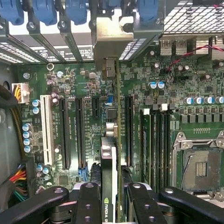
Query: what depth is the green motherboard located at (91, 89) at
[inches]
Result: roughly 9.0 in
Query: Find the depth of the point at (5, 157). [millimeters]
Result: roughly 197 mm
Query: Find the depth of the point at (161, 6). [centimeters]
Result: roughly 12.0 cm
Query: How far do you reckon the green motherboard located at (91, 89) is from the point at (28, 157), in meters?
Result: roughly 0.118 m
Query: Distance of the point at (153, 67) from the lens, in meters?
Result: roughly 0.231 m
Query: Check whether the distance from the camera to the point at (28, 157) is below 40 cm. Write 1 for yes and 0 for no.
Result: 1
